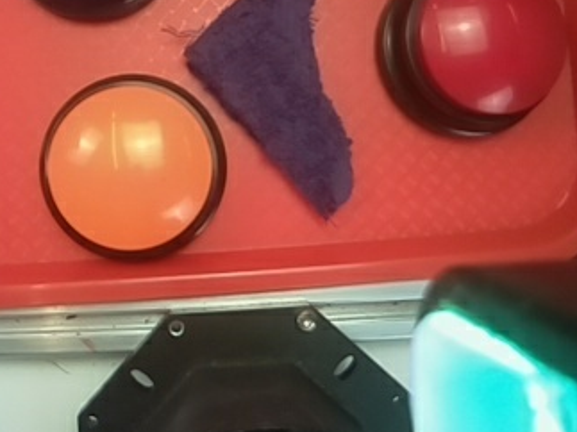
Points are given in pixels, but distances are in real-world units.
how far between point column 268, row 232 and point column 295, row 43
Roughly is fine.
9 centimeters
Looking at this photo, what's the depth of point column 295, row 43? Roughly is fine.
28 centimeters
What's the distance from my viewpoint to the purple cloth seen at column 277, row 74? Roughly is fine.
28 centimeters
How far off is point column 388, row 95 from whoever took this picture? Roughly is fine.
30 centimeters
how far is the purple cloth seen at column 277, row 74 from point column 433, row 199 in real life
Roughly is fine.
10 centimeters
